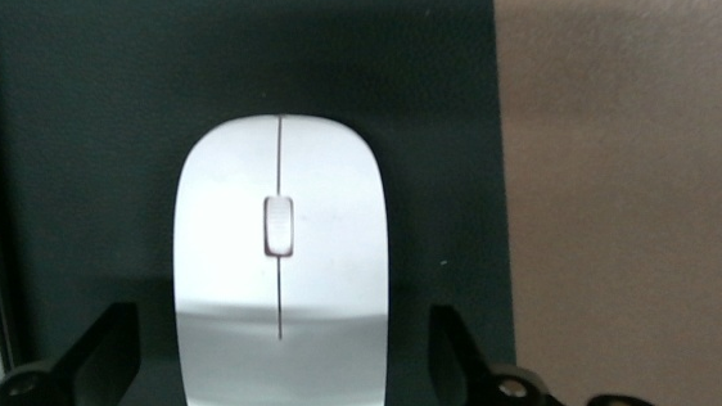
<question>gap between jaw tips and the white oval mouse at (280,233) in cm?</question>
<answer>4.8 cm</answer>
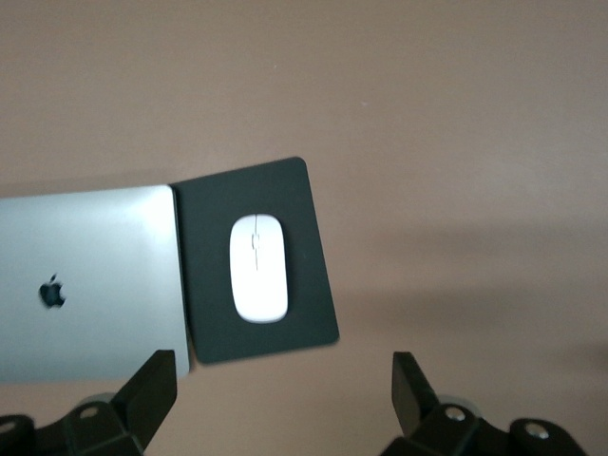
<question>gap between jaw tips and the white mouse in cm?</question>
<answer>22.4 cm</answer>
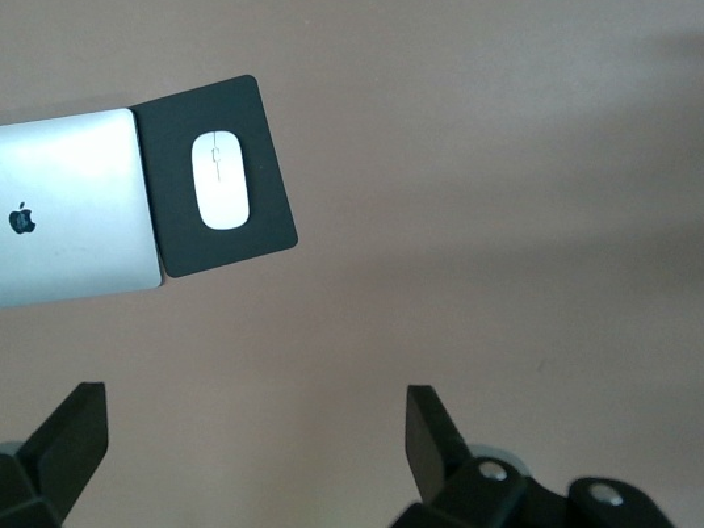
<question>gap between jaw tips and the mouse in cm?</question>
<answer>44.4 cm</answer>
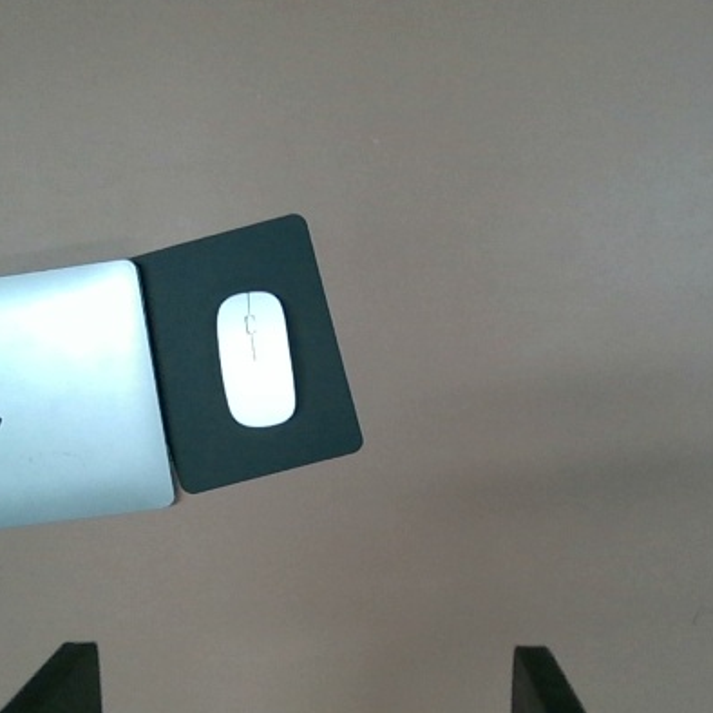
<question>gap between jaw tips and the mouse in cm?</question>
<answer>44.5 cm</answer>
